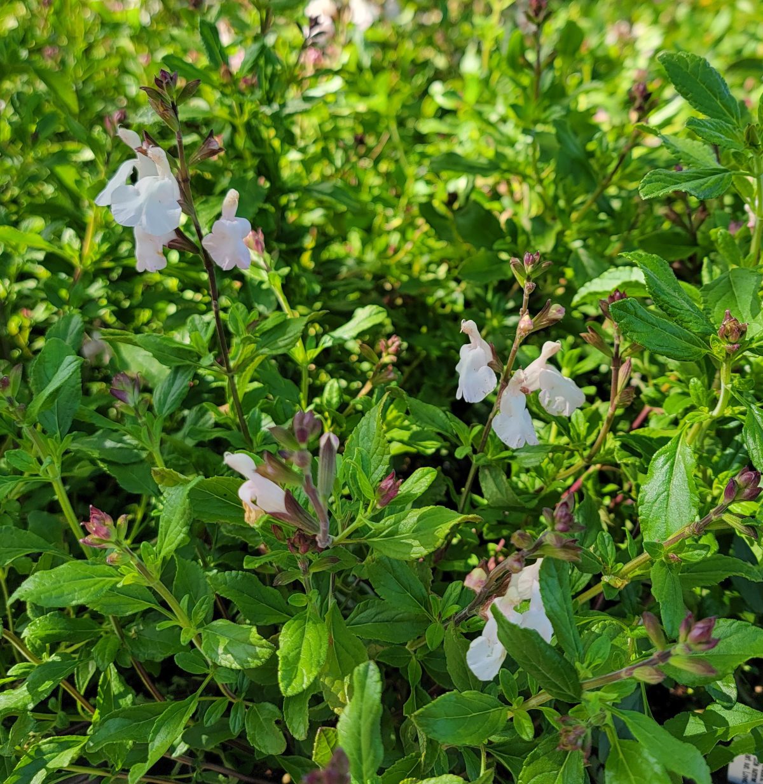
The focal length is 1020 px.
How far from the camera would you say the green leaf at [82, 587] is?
237 millimetres
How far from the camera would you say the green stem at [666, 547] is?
243 millimetres
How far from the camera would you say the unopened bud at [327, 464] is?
220 millimetres
